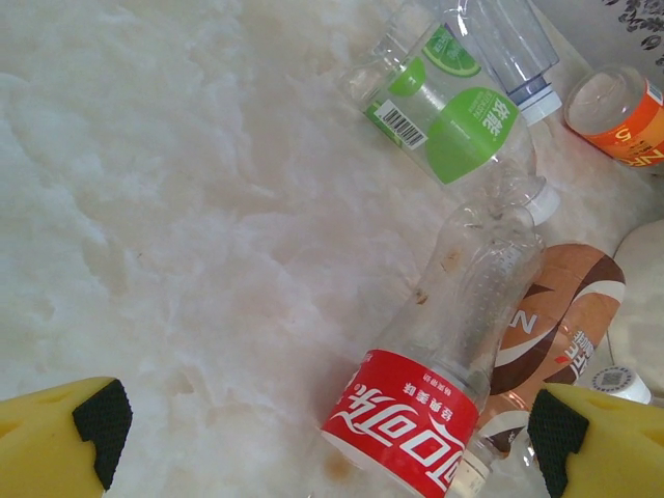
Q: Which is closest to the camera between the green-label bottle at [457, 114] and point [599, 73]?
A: The green-label bottle at [457, 114]
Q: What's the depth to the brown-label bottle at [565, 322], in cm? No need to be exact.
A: 23 cm
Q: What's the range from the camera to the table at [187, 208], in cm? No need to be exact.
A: 21 cm
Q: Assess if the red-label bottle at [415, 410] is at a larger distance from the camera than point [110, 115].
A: No
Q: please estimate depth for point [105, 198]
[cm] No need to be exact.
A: 19 cm
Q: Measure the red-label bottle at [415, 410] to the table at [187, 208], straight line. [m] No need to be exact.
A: 0.15 m
